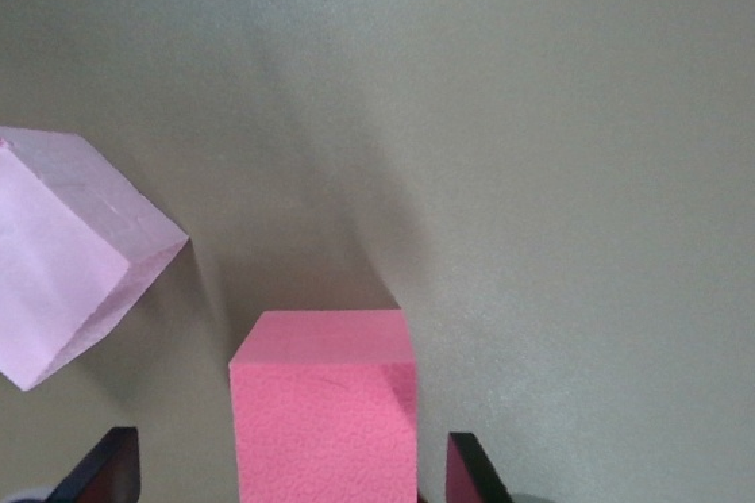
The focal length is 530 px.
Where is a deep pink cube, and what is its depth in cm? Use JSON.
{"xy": [326, 438], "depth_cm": 16.6}
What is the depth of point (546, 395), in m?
0.224
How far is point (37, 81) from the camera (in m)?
0.214
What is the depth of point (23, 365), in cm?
17.1
